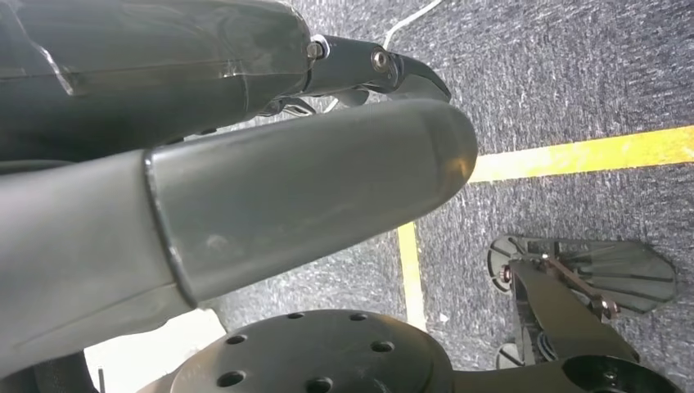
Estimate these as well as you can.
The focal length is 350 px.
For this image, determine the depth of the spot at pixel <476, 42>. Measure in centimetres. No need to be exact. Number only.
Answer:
57
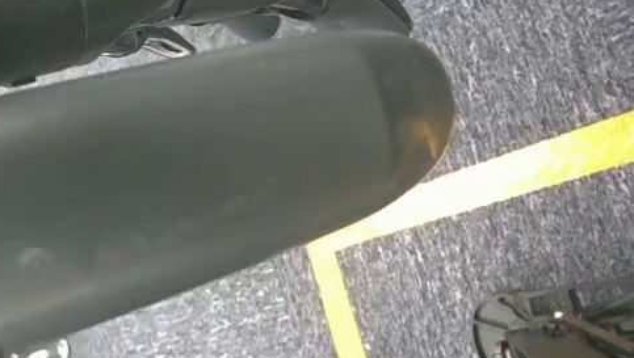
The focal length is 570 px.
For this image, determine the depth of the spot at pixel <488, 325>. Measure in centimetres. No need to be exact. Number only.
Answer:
58
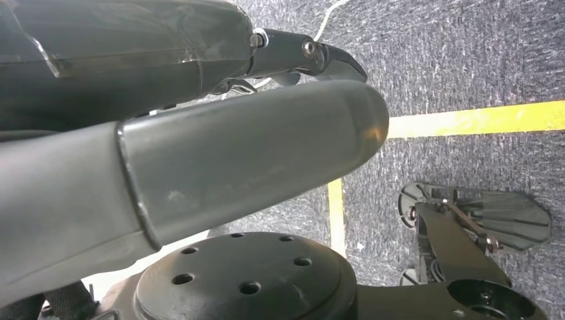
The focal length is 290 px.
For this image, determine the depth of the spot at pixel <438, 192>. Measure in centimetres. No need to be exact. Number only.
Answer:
52
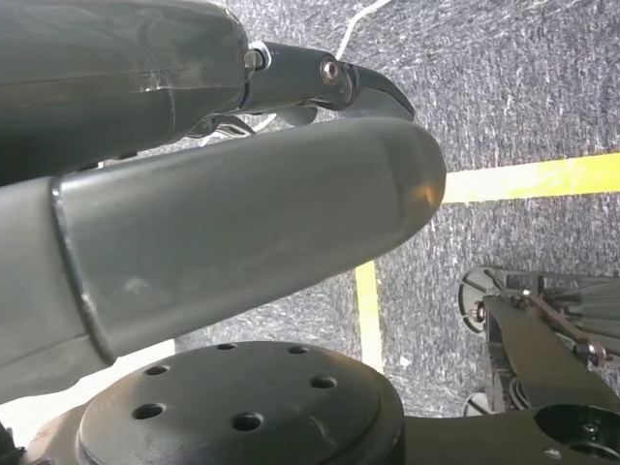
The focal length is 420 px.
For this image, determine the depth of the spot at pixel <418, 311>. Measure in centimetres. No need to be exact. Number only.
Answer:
65
